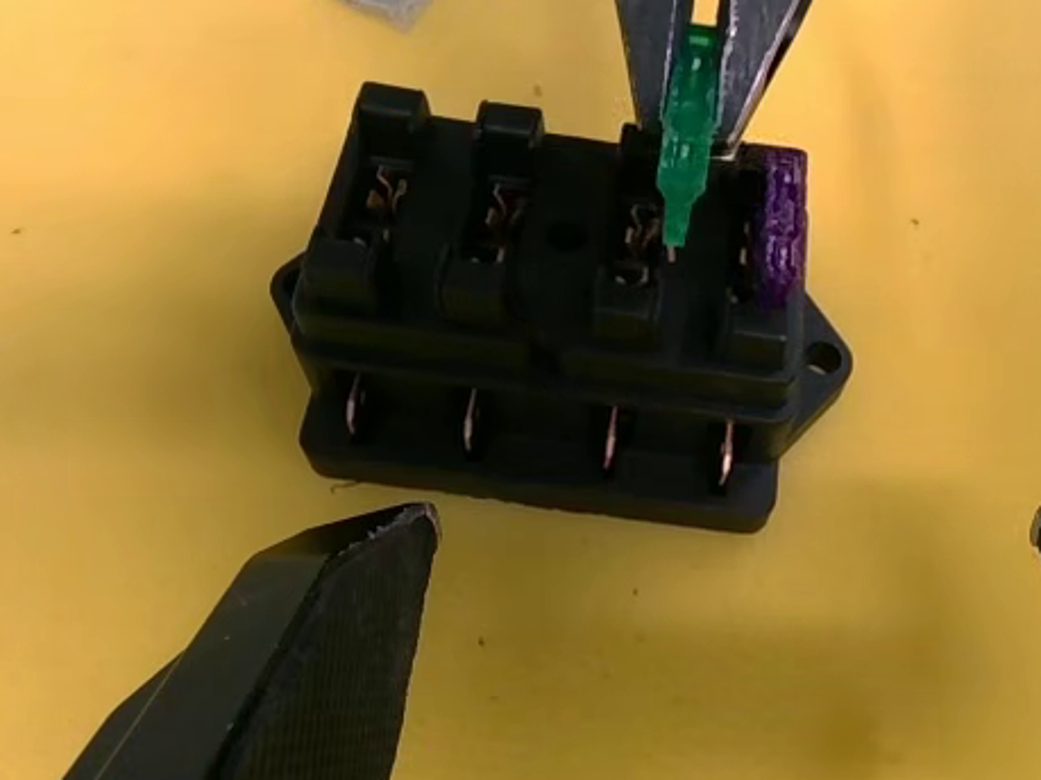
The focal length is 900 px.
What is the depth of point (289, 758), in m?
0.07
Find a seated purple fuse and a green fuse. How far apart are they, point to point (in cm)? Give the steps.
Seated purple fuse: pixel (776, 223), depth ≈ 10.7 cm
Green fuse: pixel (690, 119), depth ≈ 9.1 cm
Offset across the image ≈ 1.3 cm
Depth offset = 10.7 - 9.1 = 1.6 cm
Distance = √(offset across the image² + depth offset²) = √(1.3² + 1.6²) = 2.1 cm
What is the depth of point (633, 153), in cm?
11.0
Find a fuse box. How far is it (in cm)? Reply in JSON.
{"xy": [559, 336], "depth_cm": 10.6}
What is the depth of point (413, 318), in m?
0.11
